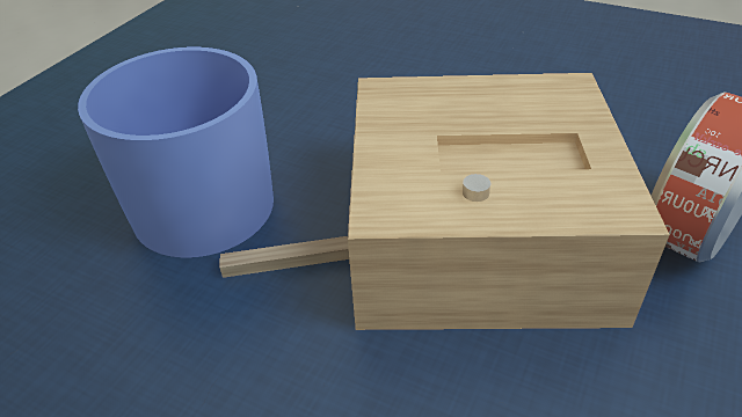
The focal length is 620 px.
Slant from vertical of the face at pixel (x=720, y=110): 82°
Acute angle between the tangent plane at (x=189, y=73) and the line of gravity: 1°
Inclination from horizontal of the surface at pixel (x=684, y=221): 89°
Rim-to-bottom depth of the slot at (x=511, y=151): 0.6 centimeters
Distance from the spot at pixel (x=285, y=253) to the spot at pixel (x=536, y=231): 14.1 centimeters
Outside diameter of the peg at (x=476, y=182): 1.3 centimeters
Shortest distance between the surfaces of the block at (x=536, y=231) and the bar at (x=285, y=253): 0.5 centimeters
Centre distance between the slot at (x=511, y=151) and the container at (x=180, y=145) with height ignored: 18.1 centimeters
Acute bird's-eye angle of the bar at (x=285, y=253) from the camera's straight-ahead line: 82°
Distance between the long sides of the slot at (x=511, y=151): 3.0 centimeters
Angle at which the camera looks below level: 42°
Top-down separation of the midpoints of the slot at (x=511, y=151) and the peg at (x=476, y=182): 3.7 centimeters
